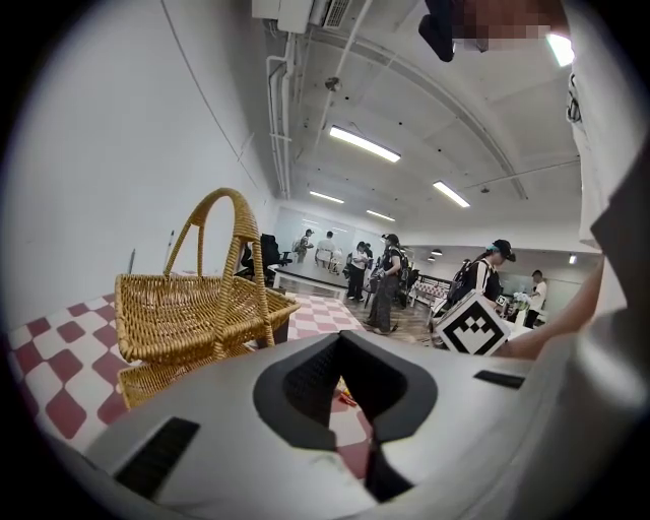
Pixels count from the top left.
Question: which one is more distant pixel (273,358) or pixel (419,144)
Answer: pixel (419,144)

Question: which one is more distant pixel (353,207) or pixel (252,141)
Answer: pixel (353,207)

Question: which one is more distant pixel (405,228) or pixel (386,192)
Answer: pixel (405,228)

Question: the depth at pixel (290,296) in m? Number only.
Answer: 0.86

